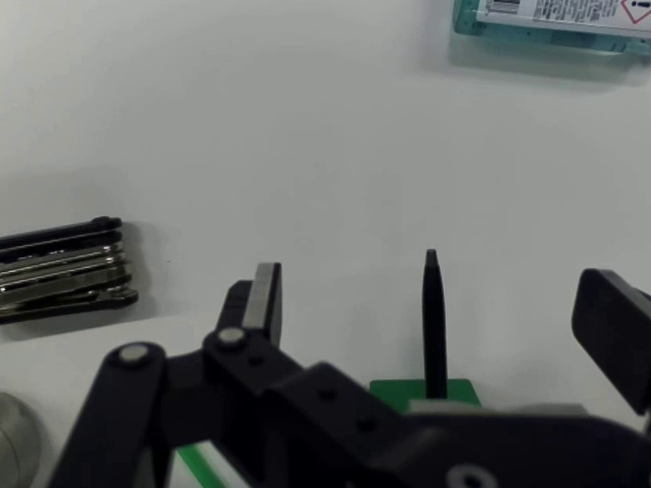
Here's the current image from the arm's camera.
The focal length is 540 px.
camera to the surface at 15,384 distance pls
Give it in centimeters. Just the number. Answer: 29.0
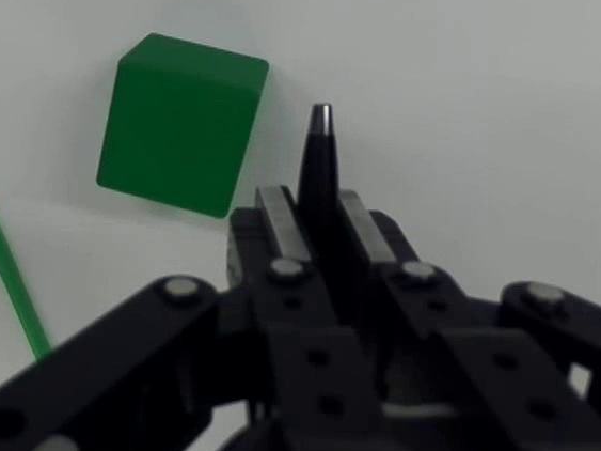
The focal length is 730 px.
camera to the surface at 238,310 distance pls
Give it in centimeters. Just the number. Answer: 12.6
